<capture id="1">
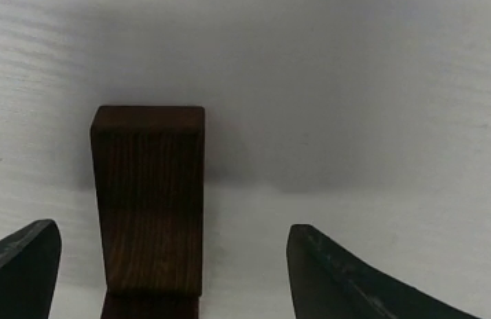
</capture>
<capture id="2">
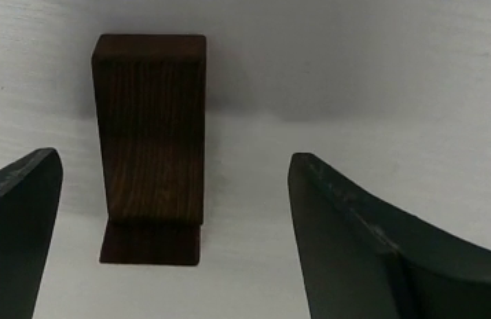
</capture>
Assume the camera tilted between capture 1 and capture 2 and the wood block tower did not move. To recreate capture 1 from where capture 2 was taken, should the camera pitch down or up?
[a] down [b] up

[b]

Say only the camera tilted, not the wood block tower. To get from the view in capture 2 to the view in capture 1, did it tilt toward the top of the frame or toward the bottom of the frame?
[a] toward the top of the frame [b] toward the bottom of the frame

[a]

